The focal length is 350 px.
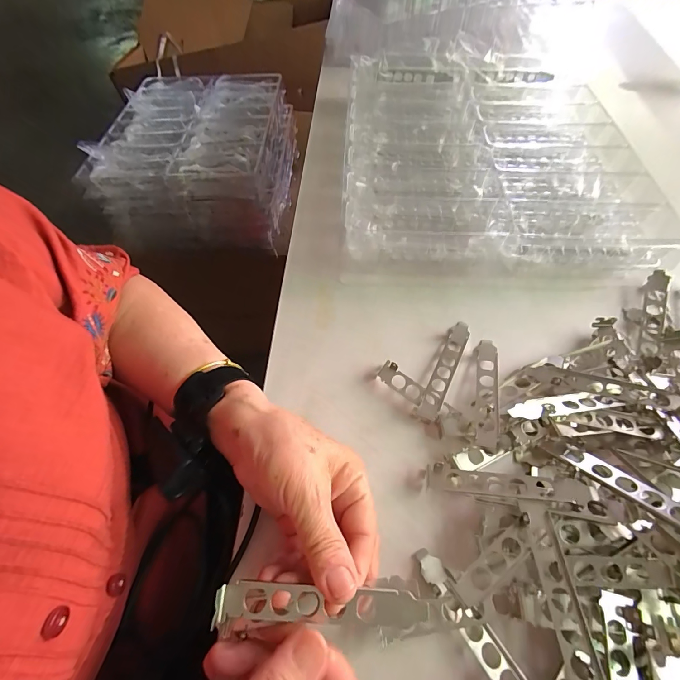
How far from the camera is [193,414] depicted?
267 mm

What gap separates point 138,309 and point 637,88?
2.847 ft

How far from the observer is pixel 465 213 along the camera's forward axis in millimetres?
394

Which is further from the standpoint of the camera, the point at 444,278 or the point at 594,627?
the point at 444,278

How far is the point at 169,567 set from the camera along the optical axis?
0.283 metres

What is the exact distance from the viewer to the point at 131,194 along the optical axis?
2.116ft

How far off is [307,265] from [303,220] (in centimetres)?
8.4

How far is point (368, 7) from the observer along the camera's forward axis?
1.907 feet

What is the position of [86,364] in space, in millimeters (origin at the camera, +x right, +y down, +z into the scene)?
(-152, 15, 209)

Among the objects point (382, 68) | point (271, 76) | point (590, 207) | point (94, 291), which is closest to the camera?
point (94, 291)

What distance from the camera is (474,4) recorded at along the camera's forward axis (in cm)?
59.1

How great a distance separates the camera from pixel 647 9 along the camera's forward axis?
70.6 centimetres

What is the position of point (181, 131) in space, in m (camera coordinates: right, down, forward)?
(-0.320, -0.422, 0.704)

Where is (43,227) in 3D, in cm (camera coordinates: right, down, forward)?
(-21.6, -8.2, 25.4)

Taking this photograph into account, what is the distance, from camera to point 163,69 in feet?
4.140

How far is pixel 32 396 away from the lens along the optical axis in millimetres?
181

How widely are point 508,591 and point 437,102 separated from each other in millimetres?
577

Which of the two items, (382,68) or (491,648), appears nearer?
(491,648)

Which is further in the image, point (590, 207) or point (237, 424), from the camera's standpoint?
point (590, 207)

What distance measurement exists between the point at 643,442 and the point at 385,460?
0.697ft

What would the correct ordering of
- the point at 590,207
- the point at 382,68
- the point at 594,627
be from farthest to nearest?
the point at 382,68, the point at 590,207, the point at 594,627

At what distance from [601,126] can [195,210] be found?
0.648 meters

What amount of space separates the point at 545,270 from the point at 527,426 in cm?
19.3
